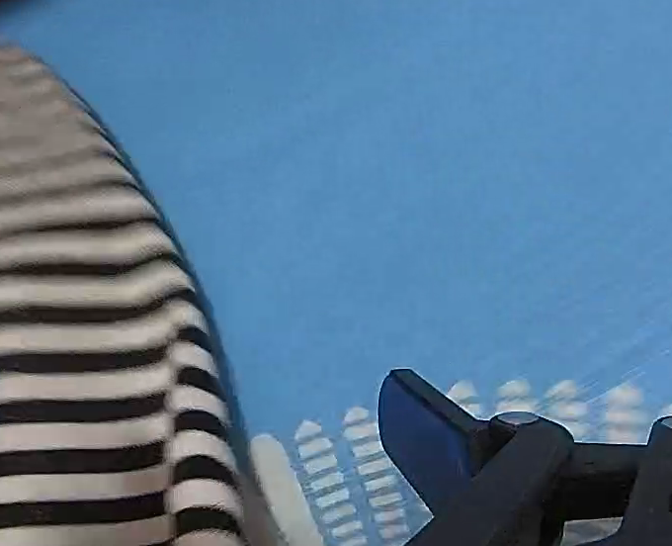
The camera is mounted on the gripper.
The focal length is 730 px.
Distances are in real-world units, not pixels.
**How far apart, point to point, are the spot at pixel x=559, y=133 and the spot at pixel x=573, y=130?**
about 0.2 in

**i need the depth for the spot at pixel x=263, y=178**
about 9.8 in

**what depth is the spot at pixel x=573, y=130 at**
about 9.1 in

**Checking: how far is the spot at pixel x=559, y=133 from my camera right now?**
about 9.1 in

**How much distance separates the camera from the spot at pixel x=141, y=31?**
about 11.9 in

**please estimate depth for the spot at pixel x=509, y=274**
about 8.4 in

